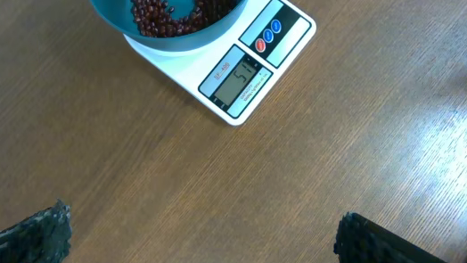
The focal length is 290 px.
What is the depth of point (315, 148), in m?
0.314
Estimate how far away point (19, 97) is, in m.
0.370
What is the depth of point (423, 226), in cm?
28.6
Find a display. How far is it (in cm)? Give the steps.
Position in the image: (244, 72)
Edge pixels: (221, 100), (250, 65)
Size in the image = sqrt((250 - 221)^2 + (100 - 65)^2) = 45 px
True size: about 5.1 cm
Depth = focal length * true size / size in the image = 290 * 5.1 / 45 = 32.9 cm
